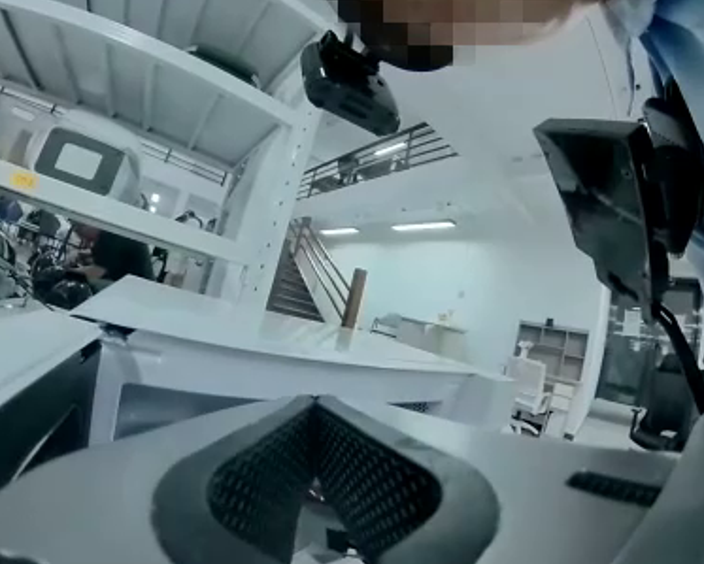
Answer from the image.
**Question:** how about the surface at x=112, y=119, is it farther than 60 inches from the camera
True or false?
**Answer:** false

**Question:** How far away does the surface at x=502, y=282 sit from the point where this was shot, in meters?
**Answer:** Looks like 3.636 meters.

